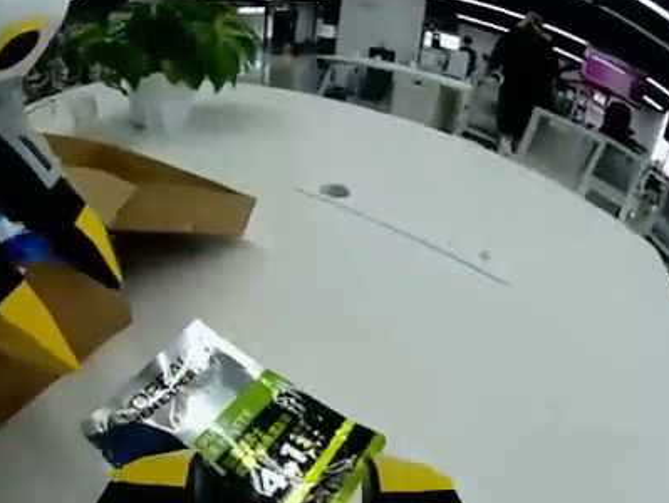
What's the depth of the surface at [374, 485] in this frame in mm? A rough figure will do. Roughly 80 millimeters
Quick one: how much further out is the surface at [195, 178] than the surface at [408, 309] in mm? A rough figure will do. Roughly 47 millimeters
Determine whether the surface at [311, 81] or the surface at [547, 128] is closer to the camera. The surface at [547, 128]
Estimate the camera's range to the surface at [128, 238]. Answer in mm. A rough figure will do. Roughly 330 millimeters
